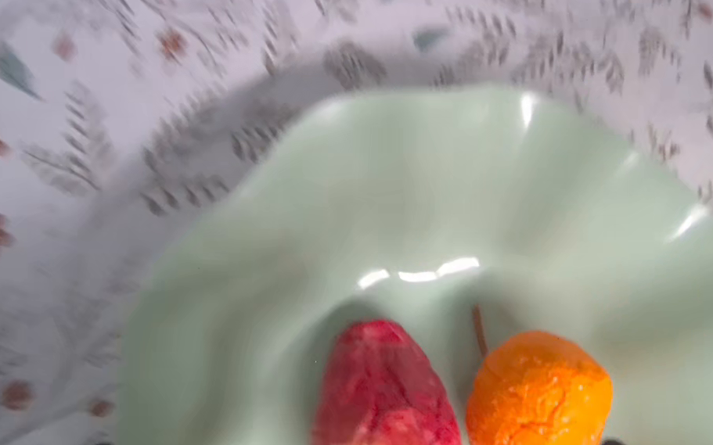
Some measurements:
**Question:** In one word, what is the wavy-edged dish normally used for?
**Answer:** Serving

**Question:** The spot at pixel 304,166 to the small orange at 538,413, how far, in cm? Roughly is fine.
**Answer:** approx 11 centimetres

**Question:** What is the depth value of the spot at pixel 194,217, in cm? Roughly is fine.
**Answer:** Depth: 23 centimetres.

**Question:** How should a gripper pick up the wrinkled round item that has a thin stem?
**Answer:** Grip it gently around its body rather than by the thin stem.

**Question:** Which is closer: the spot at pixel 6,135, the red strawberry at 387,427?
**Answer:** The red strawberry at 387,427, I think.

**Question:** I want to know how far the small orange at 538,413 is from the camera. Measure in cm. Roughly is fine.
**Answer:** About 18 centimetres from the camera.

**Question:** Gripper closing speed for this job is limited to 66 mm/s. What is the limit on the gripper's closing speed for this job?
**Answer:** The gripper's closing speed is limited to 66 mm/s.

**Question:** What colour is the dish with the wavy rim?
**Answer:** Pale green

